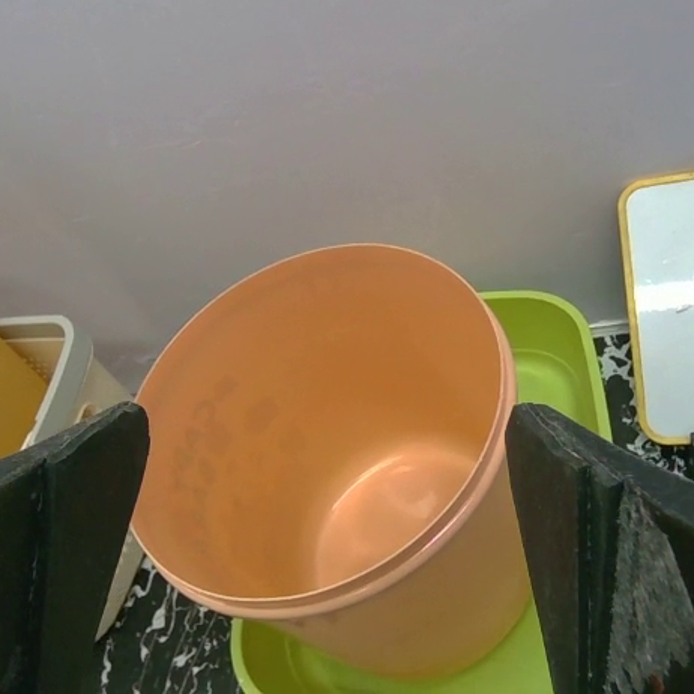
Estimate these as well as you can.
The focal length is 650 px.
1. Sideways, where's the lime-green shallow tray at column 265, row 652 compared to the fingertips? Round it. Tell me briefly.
6 centimeters left or so.
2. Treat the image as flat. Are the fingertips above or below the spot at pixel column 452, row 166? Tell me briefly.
In the image, the fingertips are below the spot at pixel column 452, row 166.
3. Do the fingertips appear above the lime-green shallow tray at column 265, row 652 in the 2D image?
Yes.
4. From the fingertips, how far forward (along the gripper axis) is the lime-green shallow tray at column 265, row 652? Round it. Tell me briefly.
That'd be 5 centimeters.
